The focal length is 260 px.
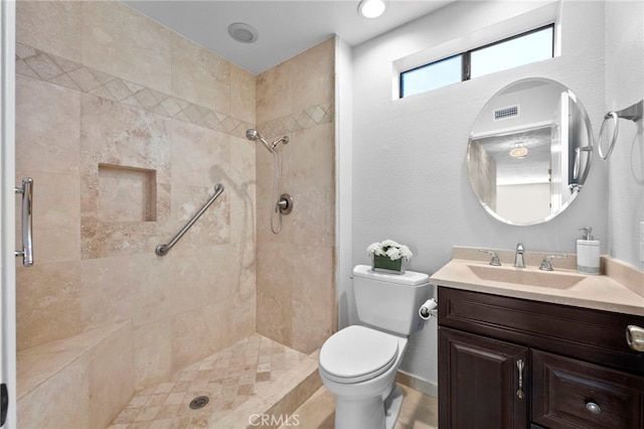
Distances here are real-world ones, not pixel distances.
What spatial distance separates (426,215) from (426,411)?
115 cm

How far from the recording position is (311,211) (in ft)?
6.60

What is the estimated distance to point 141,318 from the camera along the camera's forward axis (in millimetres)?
1664

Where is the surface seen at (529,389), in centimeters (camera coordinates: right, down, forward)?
(75, 63, 96)

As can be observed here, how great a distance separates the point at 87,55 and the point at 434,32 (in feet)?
6.65

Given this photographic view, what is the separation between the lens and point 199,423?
136 cm

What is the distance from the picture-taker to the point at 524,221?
4.55 feet

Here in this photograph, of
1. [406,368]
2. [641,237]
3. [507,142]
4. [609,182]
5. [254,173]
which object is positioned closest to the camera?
[641,237]

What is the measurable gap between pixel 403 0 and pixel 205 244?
2.06m

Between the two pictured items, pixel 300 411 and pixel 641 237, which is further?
pixel 300 411

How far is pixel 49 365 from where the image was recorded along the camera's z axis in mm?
1142

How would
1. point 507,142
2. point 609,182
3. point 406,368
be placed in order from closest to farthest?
1. point 609,182
2. point 507,142
3. point 406,368

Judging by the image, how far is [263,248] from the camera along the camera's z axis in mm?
2330

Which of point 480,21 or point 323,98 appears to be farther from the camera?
point 323,98

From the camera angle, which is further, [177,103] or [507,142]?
[177,103]

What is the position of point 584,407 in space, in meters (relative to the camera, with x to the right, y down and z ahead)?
(0.86, 0.63, 0.86)

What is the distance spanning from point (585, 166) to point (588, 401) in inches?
39.6

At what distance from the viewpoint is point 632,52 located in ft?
3.23

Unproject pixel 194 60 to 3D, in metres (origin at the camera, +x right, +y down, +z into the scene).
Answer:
(-0.93, -1.13, 1.94)

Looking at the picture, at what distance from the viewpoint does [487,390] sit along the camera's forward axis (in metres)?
1.03

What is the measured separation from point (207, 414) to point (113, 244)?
1.10 meters

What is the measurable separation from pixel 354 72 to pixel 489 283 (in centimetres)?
169

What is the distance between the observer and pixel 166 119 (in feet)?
5.87
